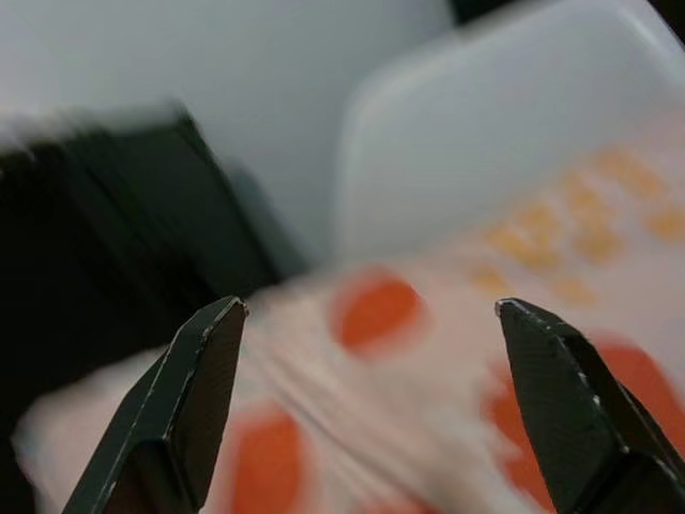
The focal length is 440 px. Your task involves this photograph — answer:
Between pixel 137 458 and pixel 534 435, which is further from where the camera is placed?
pixel 534 435

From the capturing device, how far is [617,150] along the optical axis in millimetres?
329

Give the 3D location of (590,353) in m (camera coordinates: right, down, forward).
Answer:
(0.045, 0.018, 0.081)

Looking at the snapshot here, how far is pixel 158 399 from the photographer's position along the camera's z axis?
7.0cm

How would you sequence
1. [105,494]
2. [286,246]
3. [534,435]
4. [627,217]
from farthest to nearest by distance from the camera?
[286,246]
[627,217]
[534,435]
[105,494]

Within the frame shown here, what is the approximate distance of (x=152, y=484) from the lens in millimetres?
67

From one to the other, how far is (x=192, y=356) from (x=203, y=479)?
22 mm

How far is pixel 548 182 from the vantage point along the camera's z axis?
35.8 cm

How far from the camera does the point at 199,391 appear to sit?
76 mm

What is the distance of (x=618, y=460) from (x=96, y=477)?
0.076 metres

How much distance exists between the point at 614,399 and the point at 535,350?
0.021 meters

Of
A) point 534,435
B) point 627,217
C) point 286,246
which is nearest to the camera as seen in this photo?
point 534,435

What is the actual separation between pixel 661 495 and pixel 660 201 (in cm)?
30.7

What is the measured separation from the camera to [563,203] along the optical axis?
0.339 metres

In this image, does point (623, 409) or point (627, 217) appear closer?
point (623, 409)

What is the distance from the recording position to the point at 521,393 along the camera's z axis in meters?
0.100

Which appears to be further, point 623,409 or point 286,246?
point 286,246

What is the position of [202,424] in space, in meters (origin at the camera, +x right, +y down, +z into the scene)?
(-0.026, 0.030, 0.078)

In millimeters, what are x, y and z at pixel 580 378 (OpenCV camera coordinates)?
(41, 21, 75)

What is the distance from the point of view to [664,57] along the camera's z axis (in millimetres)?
310

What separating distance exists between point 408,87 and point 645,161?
0.201 metres

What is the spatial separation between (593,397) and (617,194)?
0.305 metres

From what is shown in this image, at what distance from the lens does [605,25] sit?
33.3cm
